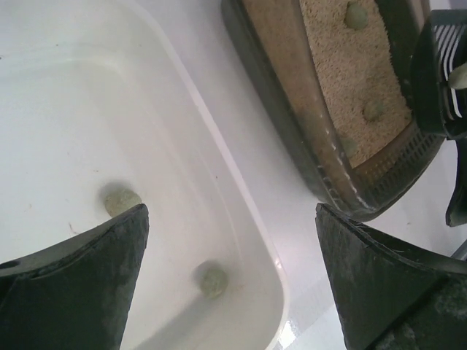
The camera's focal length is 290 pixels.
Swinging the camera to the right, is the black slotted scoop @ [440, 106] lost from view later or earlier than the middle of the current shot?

Later

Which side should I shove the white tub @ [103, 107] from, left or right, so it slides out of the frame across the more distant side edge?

Left

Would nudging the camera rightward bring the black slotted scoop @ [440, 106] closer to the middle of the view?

Yes

